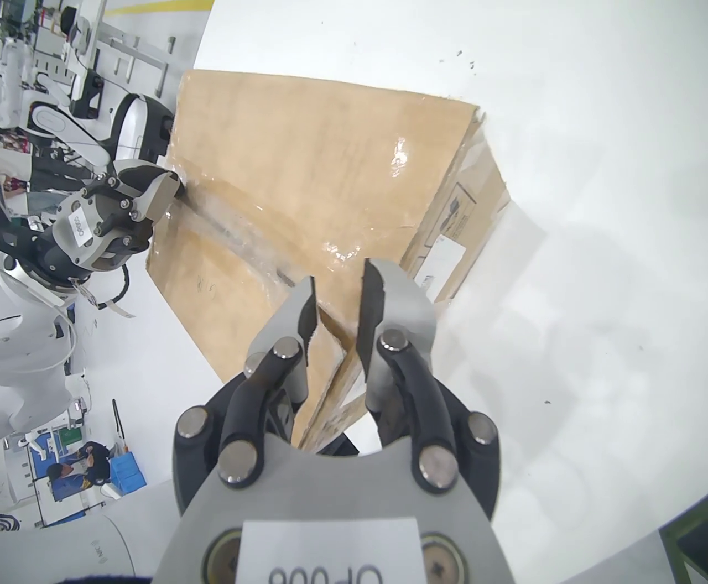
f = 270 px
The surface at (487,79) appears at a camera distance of 23 centimeters.
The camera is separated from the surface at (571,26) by 19 centimeters.
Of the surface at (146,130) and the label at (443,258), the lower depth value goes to the label at (443,258).
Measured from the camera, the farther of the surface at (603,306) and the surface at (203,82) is the surface at (203,82).
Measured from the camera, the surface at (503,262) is 24 centimeters away.
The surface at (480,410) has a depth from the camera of 25 centimeters.
